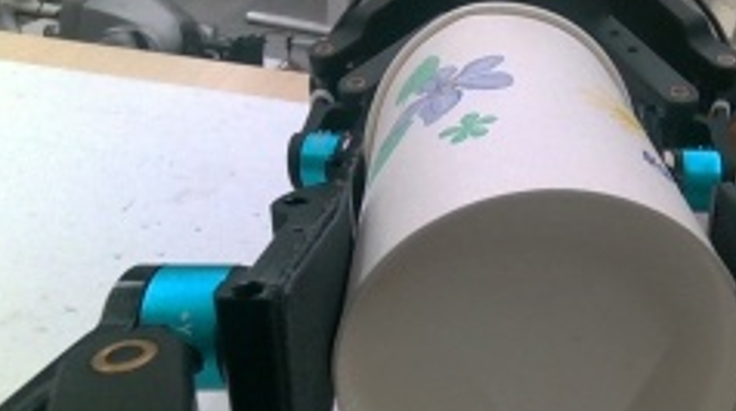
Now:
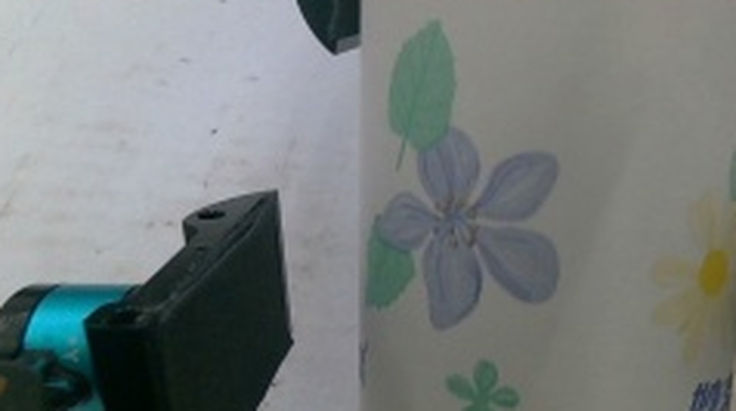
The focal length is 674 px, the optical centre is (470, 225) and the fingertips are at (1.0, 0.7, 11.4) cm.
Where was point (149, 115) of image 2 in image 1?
[21, 361]
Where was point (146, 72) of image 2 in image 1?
[26, 320]
